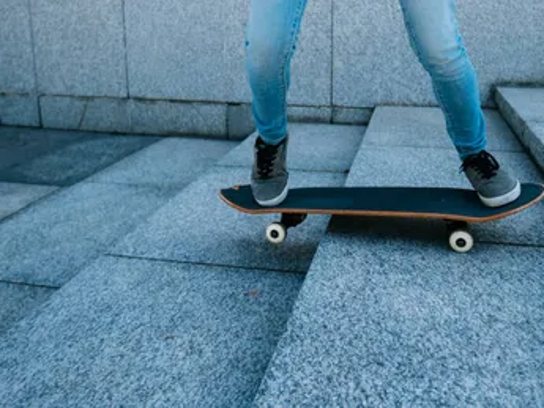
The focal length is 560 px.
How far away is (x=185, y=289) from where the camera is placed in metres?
2.11

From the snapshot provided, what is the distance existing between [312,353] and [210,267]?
945mm

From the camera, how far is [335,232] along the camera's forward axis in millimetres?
2181

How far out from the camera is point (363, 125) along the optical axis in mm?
4944

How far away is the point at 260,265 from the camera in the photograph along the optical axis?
2273 mm

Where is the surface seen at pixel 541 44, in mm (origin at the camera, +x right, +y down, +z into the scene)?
(2213, -1311, 4405)

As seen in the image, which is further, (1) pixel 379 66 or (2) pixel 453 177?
(1) pixel 379 66

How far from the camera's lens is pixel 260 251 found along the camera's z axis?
2.40 meters

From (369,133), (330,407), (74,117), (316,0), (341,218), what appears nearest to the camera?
(330,407)

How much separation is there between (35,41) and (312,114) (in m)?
2.83

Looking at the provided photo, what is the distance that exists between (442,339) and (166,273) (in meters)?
1.19

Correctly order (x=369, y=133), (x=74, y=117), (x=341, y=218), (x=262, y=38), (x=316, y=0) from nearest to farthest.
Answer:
(x=262, y=38) → (x=341, y=218) → (x=369, y=133) → (x=316, y=0) → (x=74, y=117)

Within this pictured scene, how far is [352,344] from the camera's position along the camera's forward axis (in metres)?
1.44

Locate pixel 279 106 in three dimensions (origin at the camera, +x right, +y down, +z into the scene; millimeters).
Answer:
(33, -368, 2123)

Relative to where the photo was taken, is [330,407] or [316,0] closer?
[330,407]

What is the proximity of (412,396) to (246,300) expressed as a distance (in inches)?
34.4

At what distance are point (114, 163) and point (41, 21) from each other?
1.94 metres

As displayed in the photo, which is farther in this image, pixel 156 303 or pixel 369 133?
pixel 369 133

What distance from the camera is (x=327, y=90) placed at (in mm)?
4952

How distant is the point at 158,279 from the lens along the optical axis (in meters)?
2.21

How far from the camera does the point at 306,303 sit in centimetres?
164

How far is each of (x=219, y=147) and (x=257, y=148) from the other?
2849mm

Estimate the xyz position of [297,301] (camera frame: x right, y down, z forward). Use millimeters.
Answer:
(76, 288, 1654)
